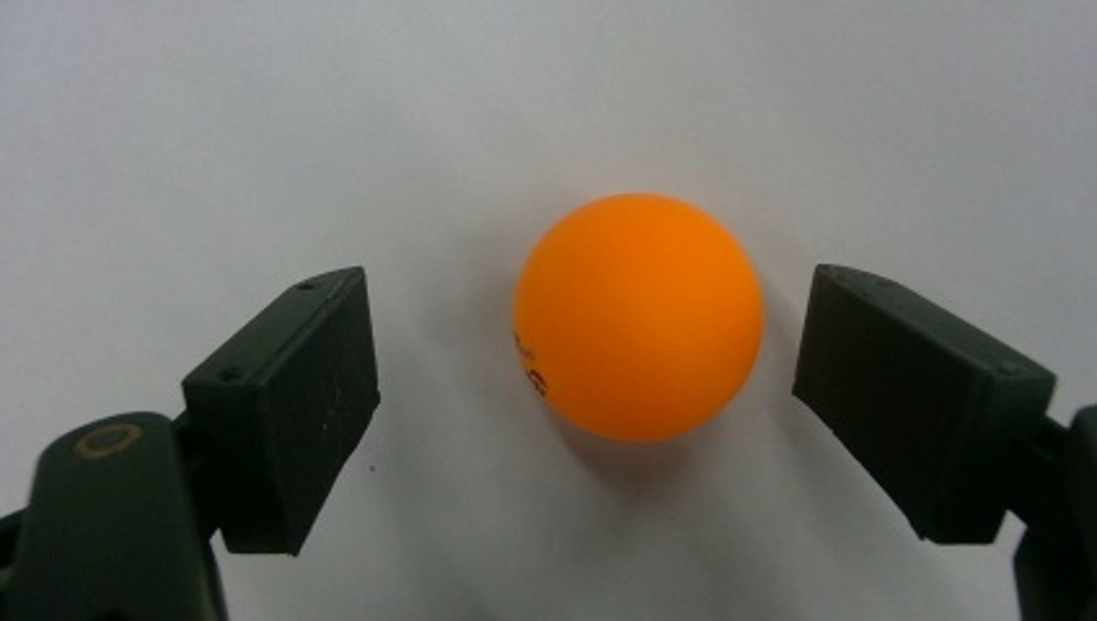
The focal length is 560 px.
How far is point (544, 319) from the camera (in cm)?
8.4
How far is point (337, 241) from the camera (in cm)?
11.8
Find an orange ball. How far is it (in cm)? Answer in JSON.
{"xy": [635, 316], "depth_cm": 7.9}
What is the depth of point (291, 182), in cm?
11.9
